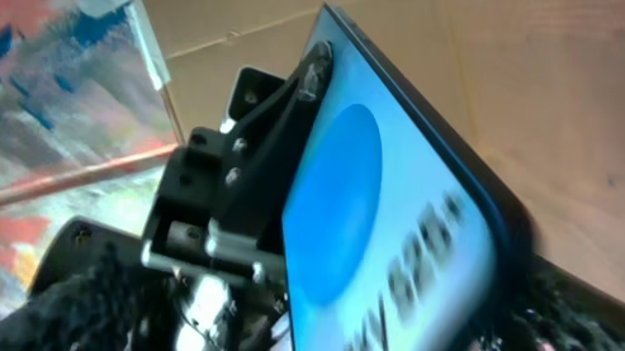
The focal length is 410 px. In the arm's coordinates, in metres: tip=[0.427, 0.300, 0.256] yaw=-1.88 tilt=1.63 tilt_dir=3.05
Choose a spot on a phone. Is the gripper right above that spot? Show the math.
Phone: pixel (407, 236)
Going straight down, the gripper lands at: (353, 260)
Error right in the picture ~ -0.016 m (measured in the arm's xy plane; from this camera angle, the point appears right of the landing spot)
Error up in the picture ~ 0.007 m
Picture right, in the arm's axes = (cos(yaw), sin(yaw)) = (cos(-1.88), sin(-1.88)) = (-0.304, -0.953)
Picture up, in the arm's axes = (-sin(yaw), cos(yaw)) = (0.953, -0.304)
Move = error right * picture right + error up * picture up = -0.016 * (-0.304, -0.953) + 0.007 * (0.953, -0.304) = (0.012, 0.013) m
Goal = tip + move = (0.427, 0.300) + (0.012, 0.013) = (0.439, 0.313) m
Distance to move = sqrt(0.012**2 + 0.013**2) = 0.018 m
Lined up (within 0.02 m)? 0.018 < 0.02, so yes
